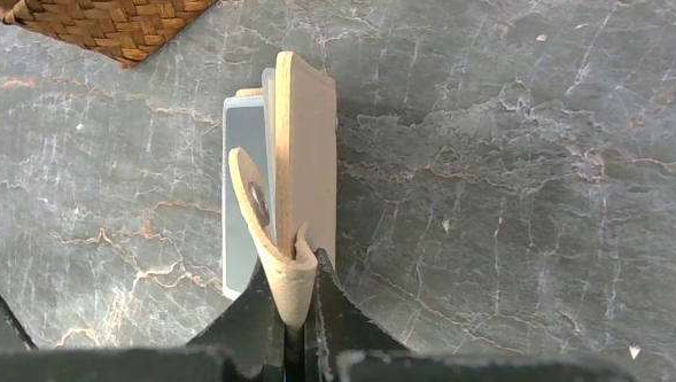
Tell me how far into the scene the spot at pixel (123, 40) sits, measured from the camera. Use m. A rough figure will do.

About 0.28 metres from the camera.

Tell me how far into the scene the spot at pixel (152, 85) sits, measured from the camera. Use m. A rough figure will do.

About 0.30 metres from the camera.

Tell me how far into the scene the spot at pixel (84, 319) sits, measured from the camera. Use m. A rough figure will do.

About 0.31 metres from the camera.

